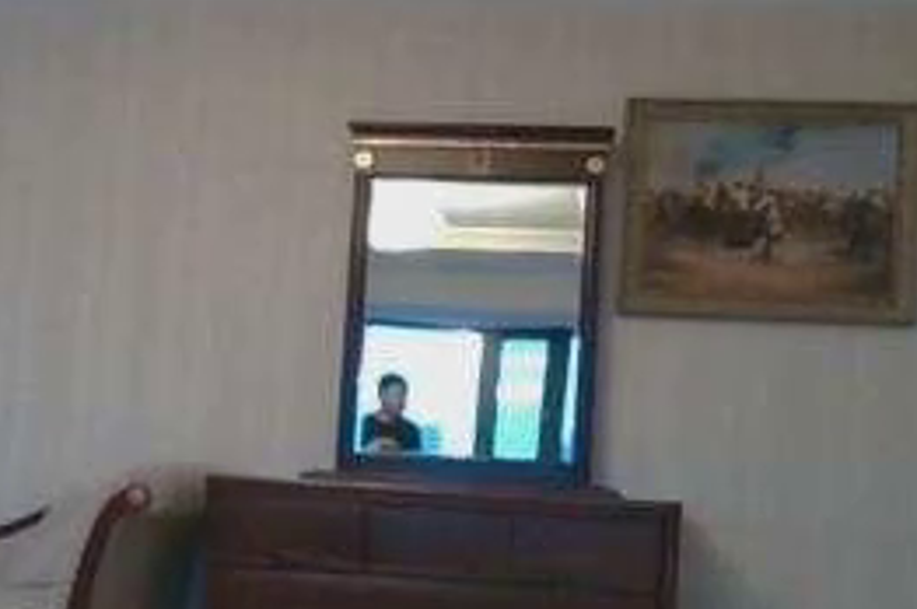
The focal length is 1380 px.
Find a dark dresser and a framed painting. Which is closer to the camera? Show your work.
Dark dresser: at (505, 593), depth ≈ 324.4 cm
Framed painting: at (775, 211), depth ≈ 371.7 cm
Comparison: 324.4 < 371.7
Closer to the camera: dark dresser
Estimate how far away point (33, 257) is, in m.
3.988
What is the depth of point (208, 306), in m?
3.907
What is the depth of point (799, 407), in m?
3.666
